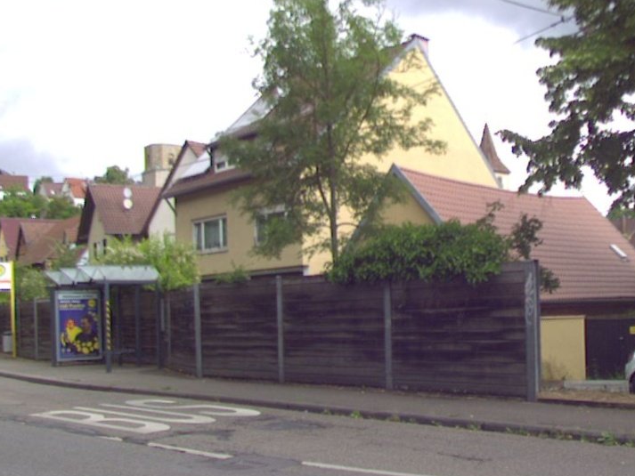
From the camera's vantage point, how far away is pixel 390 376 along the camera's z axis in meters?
15.2

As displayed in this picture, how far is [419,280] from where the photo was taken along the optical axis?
14735 millimetres

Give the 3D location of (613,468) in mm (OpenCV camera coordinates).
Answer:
(2871, 2168, 8305)

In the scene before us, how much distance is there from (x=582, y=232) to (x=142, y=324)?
19098mm

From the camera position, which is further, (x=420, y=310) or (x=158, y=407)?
(x=158, y=407)

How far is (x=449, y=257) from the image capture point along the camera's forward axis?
45.4ft

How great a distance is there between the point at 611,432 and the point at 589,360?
1639 cm

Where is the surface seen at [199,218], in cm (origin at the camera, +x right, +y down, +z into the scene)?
(-495, -77, 3860)

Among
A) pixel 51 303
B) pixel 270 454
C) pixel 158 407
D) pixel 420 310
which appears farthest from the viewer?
pixel 51 303

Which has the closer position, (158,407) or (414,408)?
(414,408)

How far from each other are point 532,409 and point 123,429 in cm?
591

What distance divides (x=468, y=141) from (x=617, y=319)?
12170 millimetres

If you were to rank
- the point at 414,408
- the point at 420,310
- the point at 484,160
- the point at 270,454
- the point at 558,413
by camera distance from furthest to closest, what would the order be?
the point at 484,160
the point at 420,310
the point at 414,408
the point at 558,413
the point at 270,454

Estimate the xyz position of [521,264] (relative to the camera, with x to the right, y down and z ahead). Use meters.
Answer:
(3.63, 0.46, 15.62)

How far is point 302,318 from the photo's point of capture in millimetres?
17101

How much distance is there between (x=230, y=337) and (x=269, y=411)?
4.80m

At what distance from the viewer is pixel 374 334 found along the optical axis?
1559 centimetres

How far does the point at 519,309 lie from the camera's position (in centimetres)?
1316

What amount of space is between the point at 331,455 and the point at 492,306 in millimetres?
4622

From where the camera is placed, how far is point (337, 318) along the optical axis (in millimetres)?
16299

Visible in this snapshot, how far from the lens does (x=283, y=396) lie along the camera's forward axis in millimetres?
15315

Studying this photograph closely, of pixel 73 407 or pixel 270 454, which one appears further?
pixel 73 407

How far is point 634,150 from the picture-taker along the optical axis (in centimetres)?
1506
